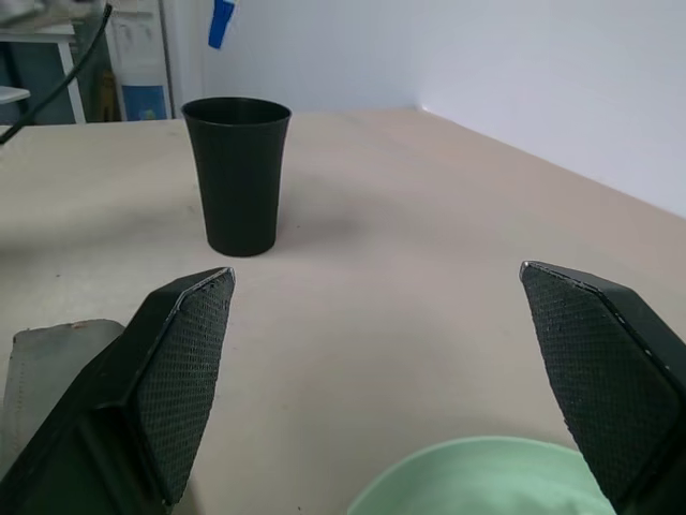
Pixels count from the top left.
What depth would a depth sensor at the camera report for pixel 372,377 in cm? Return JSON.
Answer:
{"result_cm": 24.7}
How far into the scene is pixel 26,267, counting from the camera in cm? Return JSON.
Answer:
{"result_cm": 31.3}
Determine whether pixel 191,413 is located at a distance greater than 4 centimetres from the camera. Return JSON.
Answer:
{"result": true}
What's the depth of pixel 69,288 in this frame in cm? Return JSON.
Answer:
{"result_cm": 29.4}
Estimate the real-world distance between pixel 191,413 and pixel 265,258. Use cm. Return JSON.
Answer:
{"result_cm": 27.4}
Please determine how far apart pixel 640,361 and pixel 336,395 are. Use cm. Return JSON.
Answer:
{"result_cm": 18.8}
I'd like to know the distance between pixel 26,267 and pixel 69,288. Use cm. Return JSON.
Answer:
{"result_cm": 5.0}
